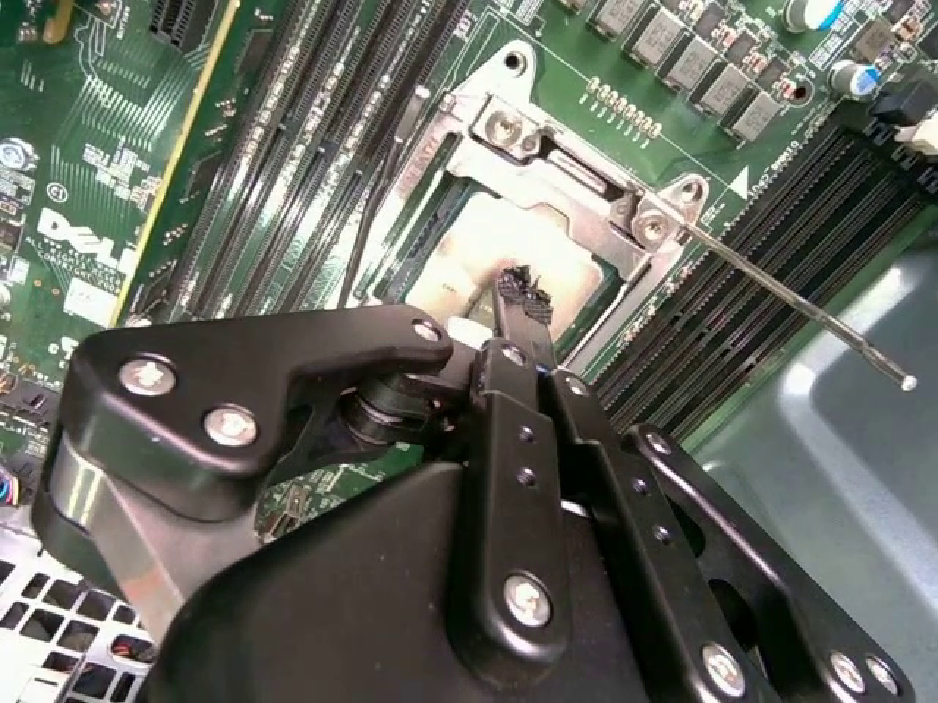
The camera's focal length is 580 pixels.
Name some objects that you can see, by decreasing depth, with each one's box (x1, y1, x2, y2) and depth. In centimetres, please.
1. black memory slot: [597, 107, 938, 438]; 14.9 cm
2. green motherboard: [0, 0, 938, 467]; 14.4 cm
3. black memory slot: [234, 1, 393, 316]; 14.3 cm
4. black memory slot: [278, 0, 468, 310]; 13.0 cm
5. cylindrical capacitor: [828, 60, 881, 100]; 13.0 cm
6. black memory slot: [192, 0, 363, 316]; 12.8 cm
7. black memory slot: [176, 0, 339, 300]; 12.7 cm

